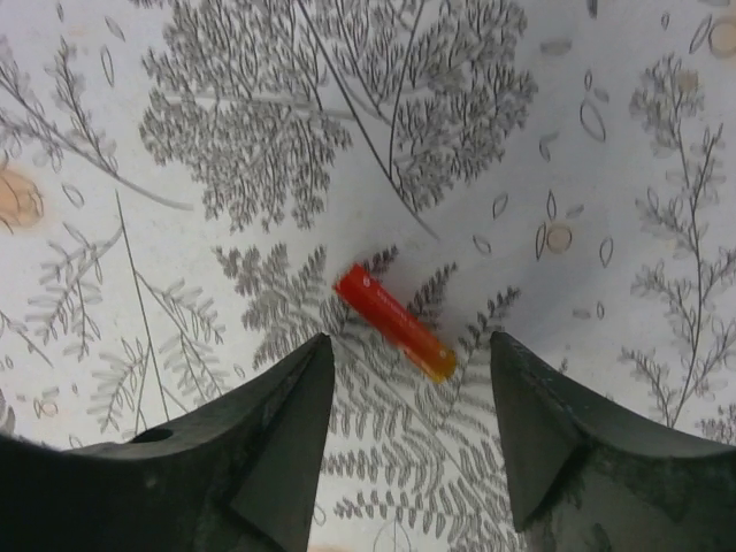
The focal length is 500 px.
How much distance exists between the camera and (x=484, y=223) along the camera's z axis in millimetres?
137

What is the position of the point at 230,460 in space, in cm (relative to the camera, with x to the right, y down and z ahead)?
(-1.9, 2.6, 7.0)

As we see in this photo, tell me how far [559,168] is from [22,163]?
15.2cm

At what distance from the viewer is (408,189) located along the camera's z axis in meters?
0.14

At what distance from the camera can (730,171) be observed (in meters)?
0.12

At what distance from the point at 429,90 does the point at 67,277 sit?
0.408 feet

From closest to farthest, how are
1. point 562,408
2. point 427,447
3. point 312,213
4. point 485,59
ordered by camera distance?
1. point 562,408
2. point 485,59
3. point 312,213
4. point 427,447

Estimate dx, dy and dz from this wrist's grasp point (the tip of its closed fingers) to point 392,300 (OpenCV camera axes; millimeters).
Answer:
(-6, -13, -3)

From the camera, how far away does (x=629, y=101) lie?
121 mm

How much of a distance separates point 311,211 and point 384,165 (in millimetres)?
25

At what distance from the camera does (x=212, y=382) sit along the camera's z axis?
0.17m

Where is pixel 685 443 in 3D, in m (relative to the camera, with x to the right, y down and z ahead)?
(0.042, 0.022, 0.062)

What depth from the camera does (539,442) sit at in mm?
88

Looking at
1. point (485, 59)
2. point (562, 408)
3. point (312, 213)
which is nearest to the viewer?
point (562, 408)

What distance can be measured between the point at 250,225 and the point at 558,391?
0.319ft

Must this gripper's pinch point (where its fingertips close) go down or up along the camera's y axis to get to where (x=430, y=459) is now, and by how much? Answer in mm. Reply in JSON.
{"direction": "down", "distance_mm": 42}

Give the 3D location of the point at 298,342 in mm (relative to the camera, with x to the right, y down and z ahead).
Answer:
(-21, 21, 159)

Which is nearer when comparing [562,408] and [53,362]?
[562,408]

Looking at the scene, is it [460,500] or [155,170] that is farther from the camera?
[460,500]

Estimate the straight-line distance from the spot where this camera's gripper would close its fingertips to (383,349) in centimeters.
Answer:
1.1

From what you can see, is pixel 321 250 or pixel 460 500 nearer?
pixel 321 250

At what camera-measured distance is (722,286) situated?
133 millimetres

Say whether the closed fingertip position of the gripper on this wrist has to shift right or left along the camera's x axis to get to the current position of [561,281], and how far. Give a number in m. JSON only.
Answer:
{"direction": "right", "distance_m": 0.043}

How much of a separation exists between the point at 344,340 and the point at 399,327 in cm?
2.1

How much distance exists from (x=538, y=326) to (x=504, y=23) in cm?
8.3

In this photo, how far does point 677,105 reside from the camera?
4.72 inches

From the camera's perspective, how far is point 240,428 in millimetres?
80
